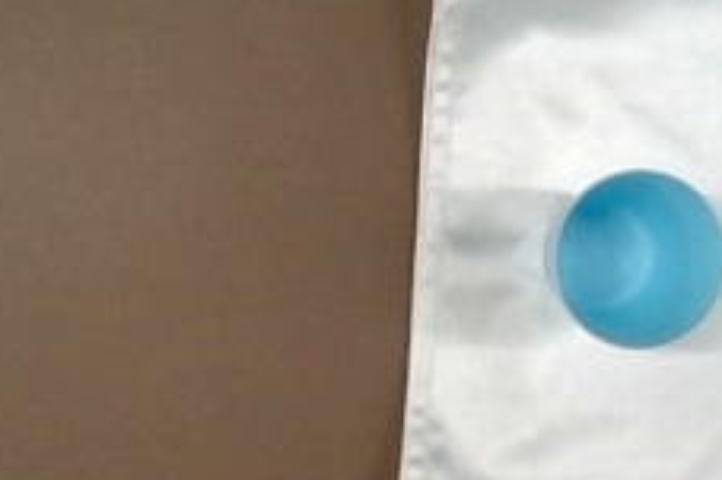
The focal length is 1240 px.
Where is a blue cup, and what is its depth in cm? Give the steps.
Pixel: (644, 240)
Opposite edges: (601, 181), (678, 335)
Span in pixels = sqrt((678 - 601)^2 + (335 - 181)^2) = 172 px
Physical span ≈ 7.6 cm
Distance = focal length * physical span / span in pixels = 1240 * 7.6 / 172 = 54.8 cm
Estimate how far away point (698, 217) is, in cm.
54.0
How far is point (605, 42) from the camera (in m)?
0.590
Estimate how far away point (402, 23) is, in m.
0.596
